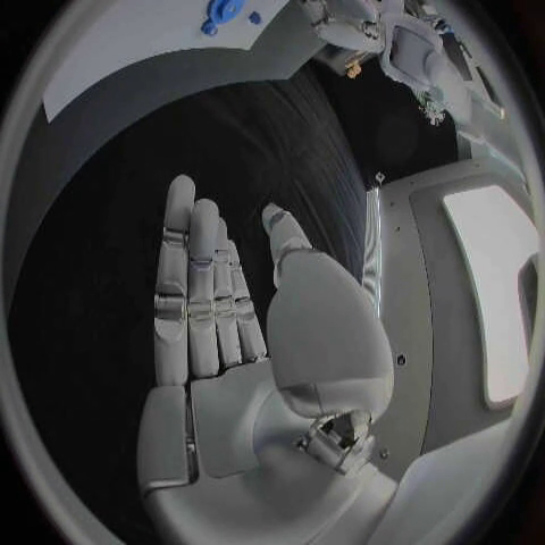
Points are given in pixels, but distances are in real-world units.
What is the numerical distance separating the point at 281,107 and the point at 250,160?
64.9cm

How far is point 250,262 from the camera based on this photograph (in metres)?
0.687

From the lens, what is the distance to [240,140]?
0.691 meters

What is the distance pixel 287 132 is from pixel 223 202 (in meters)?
0.793

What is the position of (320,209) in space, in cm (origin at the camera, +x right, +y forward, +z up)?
(44.5, 120.3, 42.7)

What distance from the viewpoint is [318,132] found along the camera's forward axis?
1.337 metres

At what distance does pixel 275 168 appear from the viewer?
0.869 m

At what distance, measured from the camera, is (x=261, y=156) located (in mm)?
797

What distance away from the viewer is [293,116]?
41.58 inches

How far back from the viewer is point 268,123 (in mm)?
850

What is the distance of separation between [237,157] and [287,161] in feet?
1.405

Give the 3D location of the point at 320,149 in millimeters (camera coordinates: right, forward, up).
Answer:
(543, 1327, 1017)

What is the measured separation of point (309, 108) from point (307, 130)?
384 millimetres

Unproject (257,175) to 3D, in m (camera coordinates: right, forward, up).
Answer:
(-0.058, 0.771, 0.426)

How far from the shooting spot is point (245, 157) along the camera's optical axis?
0.718 meters

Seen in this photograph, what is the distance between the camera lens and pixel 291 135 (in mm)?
1007

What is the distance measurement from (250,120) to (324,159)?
36.73 inches
